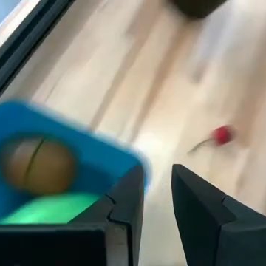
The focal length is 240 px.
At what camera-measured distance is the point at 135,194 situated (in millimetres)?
75

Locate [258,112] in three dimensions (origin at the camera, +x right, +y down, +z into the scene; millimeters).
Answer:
(171, -28, 321)

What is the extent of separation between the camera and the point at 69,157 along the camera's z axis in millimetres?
202

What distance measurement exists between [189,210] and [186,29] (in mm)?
300

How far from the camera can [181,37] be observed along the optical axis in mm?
318

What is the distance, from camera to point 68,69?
0.26m

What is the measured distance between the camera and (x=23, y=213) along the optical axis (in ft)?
0.60

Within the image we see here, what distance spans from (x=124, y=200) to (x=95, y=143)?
0.432 ft

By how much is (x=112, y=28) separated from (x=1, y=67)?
134mm

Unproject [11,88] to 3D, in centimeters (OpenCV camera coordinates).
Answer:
(-12.2, -4.5, 24.3)

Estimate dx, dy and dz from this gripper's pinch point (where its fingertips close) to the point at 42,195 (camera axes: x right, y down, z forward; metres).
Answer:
(-0.088, 0.031, 0.089)

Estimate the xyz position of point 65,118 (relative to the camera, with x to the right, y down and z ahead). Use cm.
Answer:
(-7.0, -1.5, 25.0)

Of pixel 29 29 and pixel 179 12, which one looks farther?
pixel 179 12

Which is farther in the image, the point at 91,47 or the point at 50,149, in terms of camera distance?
the point at 91,47

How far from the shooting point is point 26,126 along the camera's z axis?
192 millimetres

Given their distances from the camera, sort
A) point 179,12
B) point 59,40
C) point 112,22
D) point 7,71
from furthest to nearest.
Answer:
point 179,12 → point 112,22 → point 59,40 → point 7,71

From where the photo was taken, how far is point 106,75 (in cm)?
27.4

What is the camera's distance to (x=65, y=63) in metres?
0.27

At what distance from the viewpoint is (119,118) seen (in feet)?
0.87

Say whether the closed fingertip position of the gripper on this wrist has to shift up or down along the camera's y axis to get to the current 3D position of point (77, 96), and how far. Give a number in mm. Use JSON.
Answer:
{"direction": "up", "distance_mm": 59}

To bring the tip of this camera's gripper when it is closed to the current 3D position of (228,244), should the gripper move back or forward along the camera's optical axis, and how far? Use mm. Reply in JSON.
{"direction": "back", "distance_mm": 56}

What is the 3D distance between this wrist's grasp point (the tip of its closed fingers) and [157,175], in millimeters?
155

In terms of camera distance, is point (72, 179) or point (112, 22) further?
point (112, 22)

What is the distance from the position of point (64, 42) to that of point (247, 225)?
0.27 meters

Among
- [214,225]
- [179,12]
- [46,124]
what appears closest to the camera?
[214,225]

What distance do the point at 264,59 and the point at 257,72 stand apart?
0.097ft

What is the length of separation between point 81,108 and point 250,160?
0.713 feet
